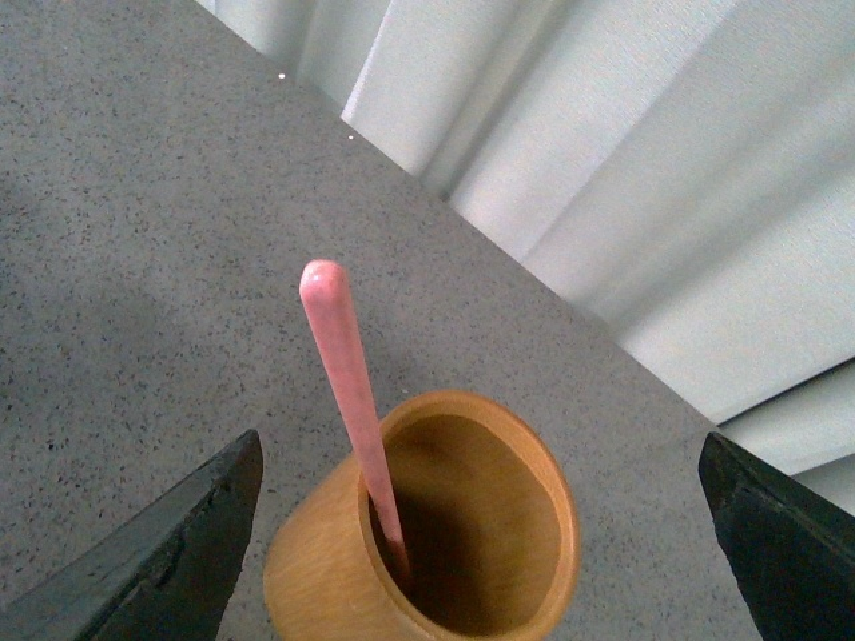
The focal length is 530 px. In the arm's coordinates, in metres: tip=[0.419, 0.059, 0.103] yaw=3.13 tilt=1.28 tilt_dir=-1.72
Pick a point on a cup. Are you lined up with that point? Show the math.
Cup: pixel (482, 493)
Spot straight below the gripper: (353, 554)
Error right in the picture ≈ 0.060 m
Error up in the picture ≈ 0.041 m
Picture right, in the arm's axes = (cos(yaw), sin(yaw)) = (cos(3.13), sin(3.13)) = (-1.000, 0.012)
Picture up, in the arm's axes = (-sin(yaw), cos(yaw)) = (-0.012, -1.000)
Move = error right × picture right + error up × picture up = 0.060 × (-1.000, 0.012) + 0.041 × (-0.012, -1.000) = (-0.060, -0.040) m
New position = tip + move = (0.419, 0.059) + (-0.060, -0.040) = (0.359, 0.019) m
Length of the move = √((-0.060)² + (-0.040)²) = 0.072 m
Lined up (within 0.02 m)? 0.072 ≥ 0.02, so no
